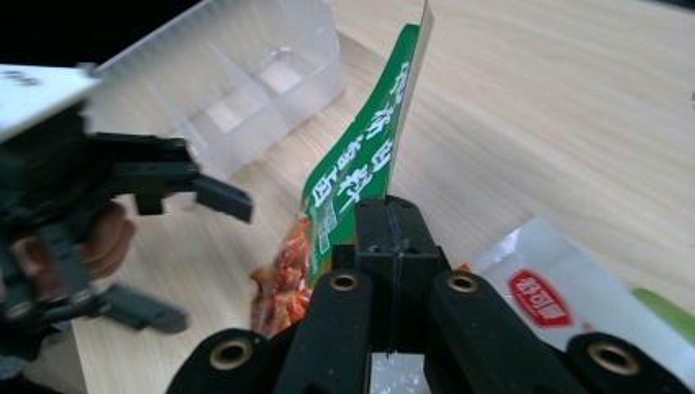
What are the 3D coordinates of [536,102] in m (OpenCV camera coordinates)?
(0.166, -0.083, 0.308)

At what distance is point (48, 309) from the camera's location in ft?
0.534

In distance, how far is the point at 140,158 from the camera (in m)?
0.229

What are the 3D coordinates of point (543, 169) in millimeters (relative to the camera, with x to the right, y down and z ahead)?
(153, -22, 274)

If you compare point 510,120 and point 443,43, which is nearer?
point 510,120

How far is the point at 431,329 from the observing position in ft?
0.241

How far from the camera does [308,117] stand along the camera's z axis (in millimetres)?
366

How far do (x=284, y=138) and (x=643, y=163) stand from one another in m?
0.302

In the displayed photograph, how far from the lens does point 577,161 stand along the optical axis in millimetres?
271

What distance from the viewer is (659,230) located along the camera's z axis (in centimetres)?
23.1

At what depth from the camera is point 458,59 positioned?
361 mm

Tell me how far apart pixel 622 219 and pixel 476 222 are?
3.73 inches

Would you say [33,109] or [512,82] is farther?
[512,82]

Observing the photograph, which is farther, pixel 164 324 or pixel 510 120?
pixel 510 120

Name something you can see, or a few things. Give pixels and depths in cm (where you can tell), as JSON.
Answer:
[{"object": "packet", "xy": [361, 164]}, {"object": "box", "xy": [236, 81], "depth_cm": 40.5}, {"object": "white bag", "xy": [548, 302], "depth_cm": 19.2}]

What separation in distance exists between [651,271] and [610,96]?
15.2 centimetres

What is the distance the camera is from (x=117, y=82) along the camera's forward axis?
35.9cm

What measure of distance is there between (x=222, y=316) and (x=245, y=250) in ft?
0.184
